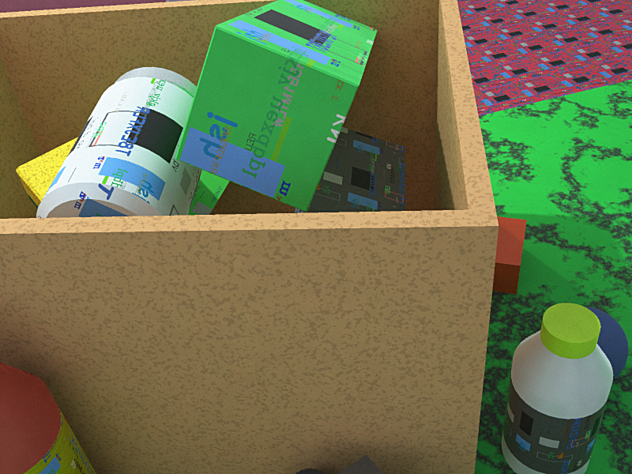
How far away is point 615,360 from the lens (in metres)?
0.442

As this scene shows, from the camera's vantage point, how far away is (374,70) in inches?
21.73

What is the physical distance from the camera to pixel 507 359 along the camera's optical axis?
1.646ft

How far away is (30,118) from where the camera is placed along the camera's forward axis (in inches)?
24.22

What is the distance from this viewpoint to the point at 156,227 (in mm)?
306

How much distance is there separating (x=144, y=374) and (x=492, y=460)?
0.234m

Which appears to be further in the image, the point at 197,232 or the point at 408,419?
the point at 408,419

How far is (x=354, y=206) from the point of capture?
0.468m

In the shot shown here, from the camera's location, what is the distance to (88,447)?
0.429 m

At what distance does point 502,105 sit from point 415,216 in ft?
7.900

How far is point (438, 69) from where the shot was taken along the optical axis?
1.732 feet

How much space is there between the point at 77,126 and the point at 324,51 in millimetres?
343

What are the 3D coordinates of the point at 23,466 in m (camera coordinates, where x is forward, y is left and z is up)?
(0.341, 0.151, -0.118)

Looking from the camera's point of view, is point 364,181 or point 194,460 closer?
point 194,460

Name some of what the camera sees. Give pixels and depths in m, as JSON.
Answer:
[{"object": "bottle", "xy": [556, 394], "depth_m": 0.368}, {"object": "box", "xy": [276, 98], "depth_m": 0.322}]

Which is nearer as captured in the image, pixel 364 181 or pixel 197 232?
pixel 197 232

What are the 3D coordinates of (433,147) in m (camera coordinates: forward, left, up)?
(0.593, -0.105, 0.080)

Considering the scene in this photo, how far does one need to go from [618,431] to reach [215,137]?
0.332m
